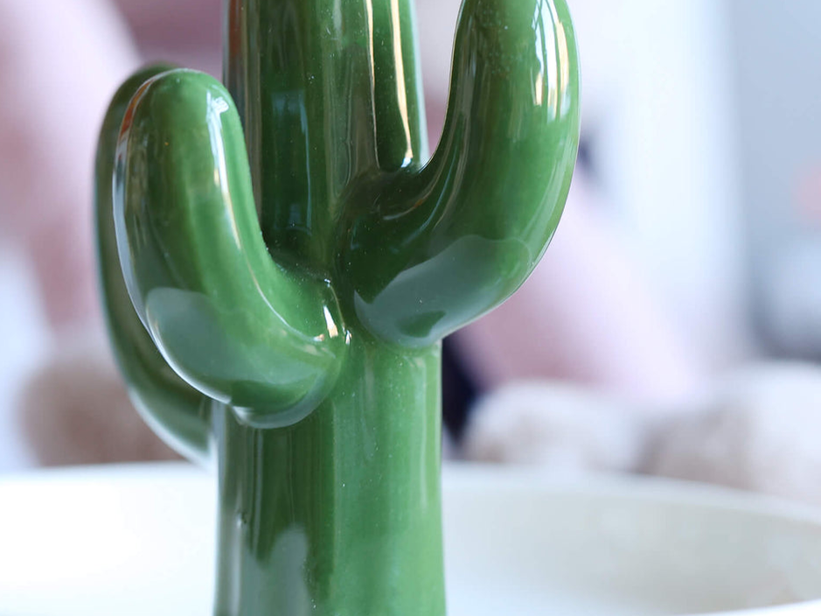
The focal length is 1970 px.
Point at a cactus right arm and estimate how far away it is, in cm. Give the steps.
Pixel: (214, 257)
Edge pixels: (140, 86), (288, 422)
Size in the image = √((288 − 140)² + (422 − 86)²) = 367 px
Actual size ≈ 3.3 cm
Depth = focal length × actual size ÷ size in the image = 1970 × 3.3 ÷ 367 = 17.7 cm
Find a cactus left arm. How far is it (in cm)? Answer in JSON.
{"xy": [476, 170], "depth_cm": 18.4}
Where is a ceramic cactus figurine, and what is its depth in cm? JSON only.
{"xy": [326, 227], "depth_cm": 20.1}
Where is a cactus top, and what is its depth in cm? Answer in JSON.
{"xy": [318, 17], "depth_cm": 20.5}
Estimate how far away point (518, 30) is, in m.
0.183
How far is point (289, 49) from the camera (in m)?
0.206
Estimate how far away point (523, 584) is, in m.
0.232
